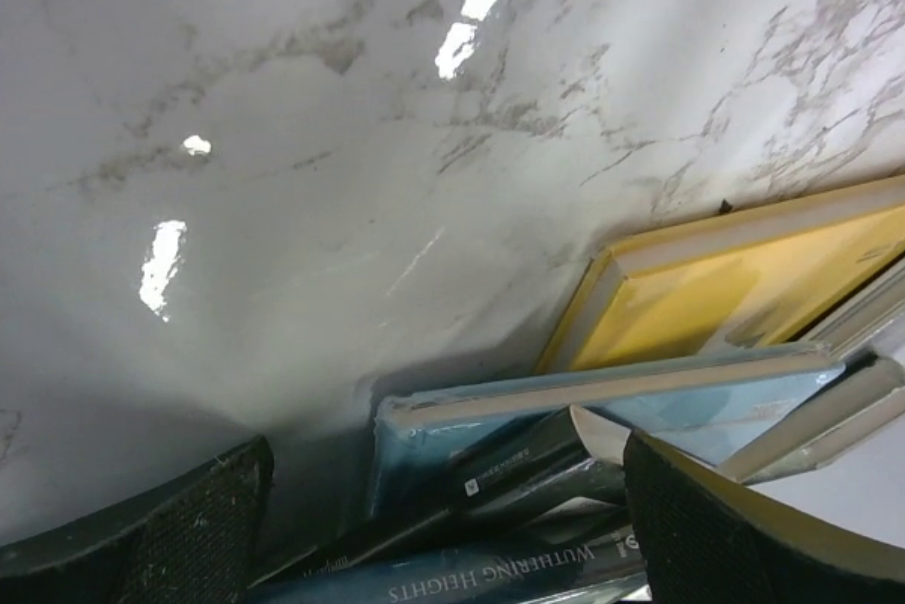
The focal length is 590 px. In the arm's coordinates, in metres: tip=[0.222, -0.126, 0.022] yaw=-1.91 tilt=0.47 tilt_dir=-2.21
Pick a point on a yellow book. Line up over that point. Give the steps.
Yellow book: at (746, 277)
Where the gripper would land: (440, 435)
Error right in the image ≈ 0.096 m
Error up in the image ≈ 0.008 m
Image right, in the arm's axes = (cos(yaw), sin(yaw)) = (cos(-1.91), sin(-1.91)) = (-0.333, -0.943)
Image up, in the arm's axes = (-sin(yaw), cos(yaw)) = (0.943, -0.333)
Move = error right · image right + error up · image up = 0.096 · (-0.333, -0.943) + 0.008 · (0.943, -0.333) = (-0.024, -0.093) m
Target = tip + move = (0.222, -0.126) + (-0.024, -0.093) = (0.198, -0.219) m
Distance to move = √((-0.024)² + (-0.093)²) = 0.096 m
Lined up to begin with (within 0.02 m)? 0.096 ≥ 0.02, so no
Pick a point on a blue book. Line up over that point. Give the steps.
Blue book: at (713, 402)
Where the gripper would land: (440, 435)
Error right in the image ≈ 0.081 m
Error up in the image ≈ -0.020 m, ignoring height (the point only appears above the landing spot because of the viewpoint)
Image right, in the arm's axes = (cos(yaw), sin(yaw)) = (cos(-1.91), sin(-1.91)) = (-0.333, -0.943)
Image up, in the arm's axes = (-sin(yaw), cos(yaw)) = (0.943, -0.333)
Move = error right · image right + error up · image up = 0.081 · (-0.333, -0.943) + (-0.020) · (0.943, -0.333) = (-0.046, -0.070) m
Target = tip + move = (0.222, -0.126) + (-0.046, -0.070) = (0.176, -0.196) m
Distance to move = √((-0.046)² + (-0.070)²) = 0.084 m
Lined up to begin with (within 0.02 m)? 0.084 ≥ 0.02, so no
